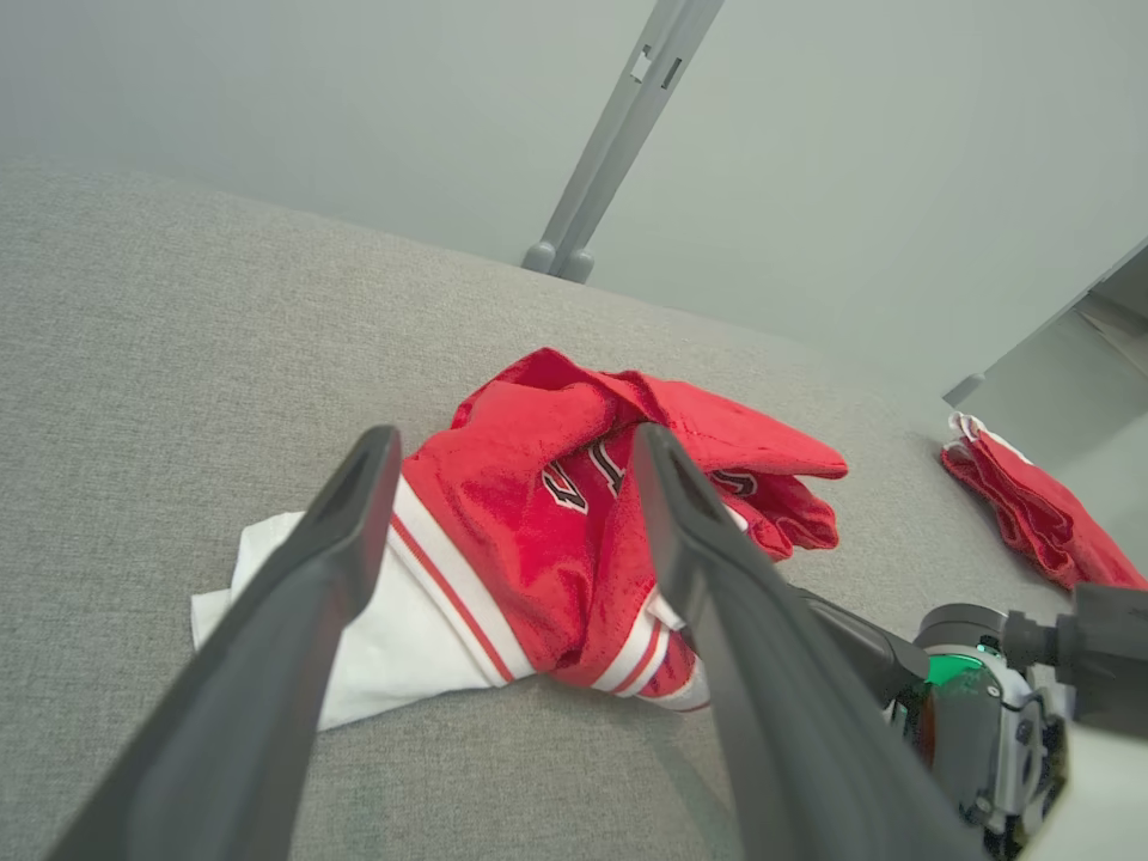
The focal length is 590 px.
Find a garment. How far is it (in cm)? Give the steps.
Pixel: (1050, 527)
Endpoints: (1013, 547), (1064, 487)
Span in pixels = sqrt((1064 - 1013)^2 + (547 - 487)^2) = 79 px
Physical span ≈ 6.3 cm
Distance from the camera = focal length * physical span / span in pixels = 590 * 6.3 / 79 = 47.1 cm
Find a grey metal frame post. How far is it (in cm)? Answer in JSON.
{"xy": [620, 121], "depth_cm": 69.8}
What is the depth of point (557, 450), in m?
0.24
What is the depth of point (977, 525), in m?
0.46
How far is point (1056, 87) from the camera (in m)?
0.75
